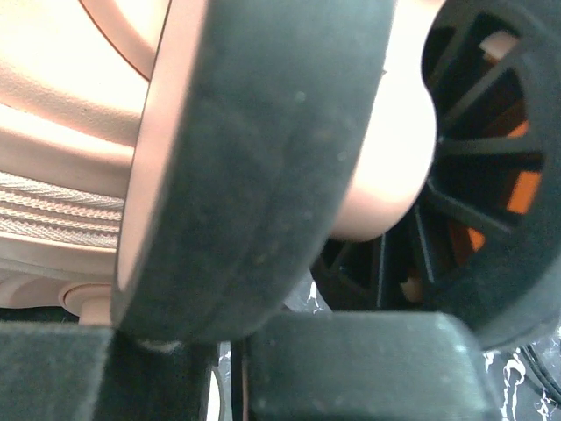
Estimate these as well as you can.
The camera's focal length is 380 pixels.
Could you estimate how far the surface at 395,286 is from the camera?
9.6cm
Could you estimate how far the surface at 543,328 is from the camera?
7.6cm
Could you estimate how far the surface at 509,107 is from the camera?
8.8cm
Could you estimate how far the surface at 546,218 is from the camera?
7.2cm
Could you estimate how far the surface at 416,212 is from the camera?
9.4cm
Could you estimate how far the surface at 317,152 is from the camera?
4.2cm
